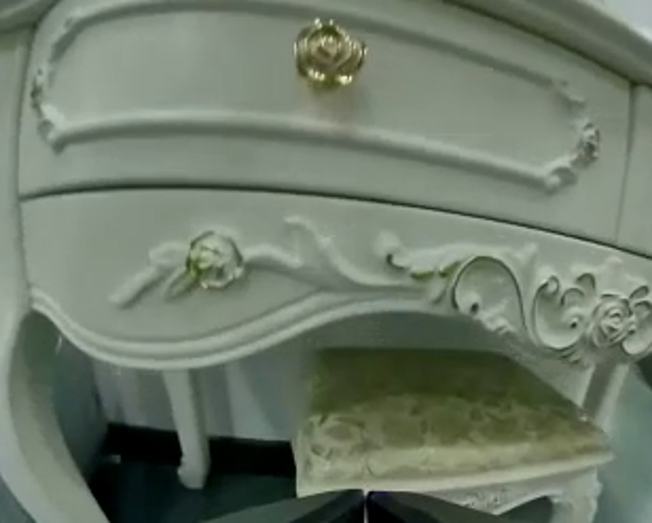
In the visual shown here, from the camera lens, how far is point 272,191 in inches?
6.43

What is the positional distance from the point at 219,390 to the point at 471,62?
686 millimetres

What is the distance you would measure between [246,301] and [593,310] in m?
0.220

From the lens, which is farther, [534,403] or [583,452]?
[534,403]

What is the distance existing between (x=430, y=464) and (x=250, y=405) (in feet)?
1.679

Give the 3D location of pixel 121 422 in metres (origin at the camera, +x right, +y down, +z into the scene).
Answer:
(-0.494, 0.353, 0.632)

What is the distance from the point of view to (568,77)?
162 millimetres

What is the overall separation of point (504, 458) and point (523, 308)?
171 mm

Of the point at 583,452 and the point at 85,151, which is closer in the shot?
the point at 85,151

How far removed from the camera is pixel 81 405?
489mm

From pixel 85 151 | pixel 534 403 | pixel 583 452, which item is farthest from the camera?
pixel 534 403

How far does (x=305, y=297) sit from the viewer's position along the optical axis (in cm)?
17.1

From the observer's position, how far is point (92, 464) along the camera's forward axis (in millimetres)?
490

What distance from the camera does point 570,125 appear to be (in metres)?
0.166

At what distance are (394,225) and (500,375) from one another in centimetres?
33.9

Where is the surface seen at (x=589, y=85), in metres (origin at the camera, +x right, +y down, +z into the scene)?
(0.163, -0.124, 0.162)

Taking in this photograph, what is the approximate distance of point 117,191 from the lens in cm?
15.6

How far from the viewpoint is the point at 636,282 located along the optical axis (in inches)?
6.74

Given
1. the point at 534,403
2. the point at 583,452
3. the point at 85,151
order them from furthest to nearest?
the point at 534,403 → the point at 583,452 → the point at 85,151

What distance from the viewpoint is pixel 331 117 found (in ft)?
0.523

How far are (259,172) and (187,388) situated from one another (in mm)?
517

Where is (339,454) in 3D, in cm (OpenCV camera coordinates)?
(0.9, 15.7, 23.0)
